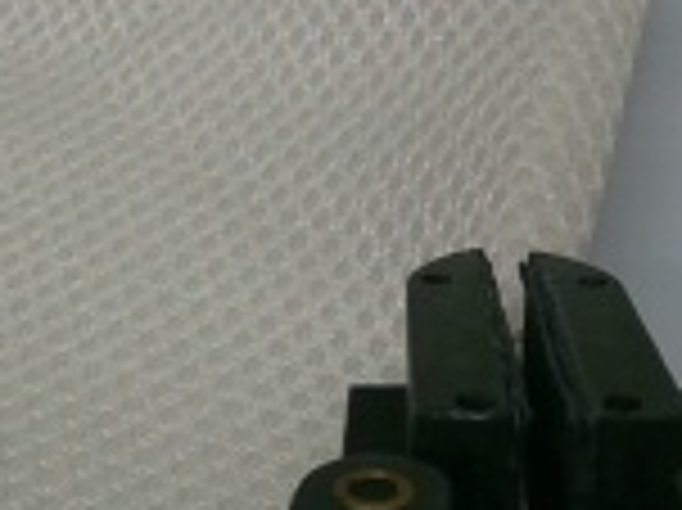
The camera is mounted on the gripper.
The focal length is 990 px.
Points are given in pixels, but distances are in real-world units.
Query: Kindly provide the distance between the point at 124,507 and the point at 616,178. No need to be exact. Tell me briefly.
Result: Roughly 7 centimetres.
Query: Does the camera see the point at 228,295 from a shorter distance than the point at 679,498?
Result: Nope
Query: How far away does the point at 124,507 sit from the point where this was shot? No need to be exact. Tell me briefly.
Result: Maybe 10 centimetres.
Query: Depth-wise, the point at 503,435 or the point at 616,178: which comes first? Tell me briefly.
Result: That's the point at 503,435.
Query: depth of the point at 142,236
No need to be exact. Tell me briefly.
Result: About 12 centimetres from the camera.
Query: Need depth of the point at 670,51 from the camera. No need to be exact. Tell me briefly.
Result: 14 centimetres from the camera.
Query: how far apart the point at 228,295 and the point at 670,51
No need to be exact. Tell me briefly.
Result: Best guess: 7 centimetres.
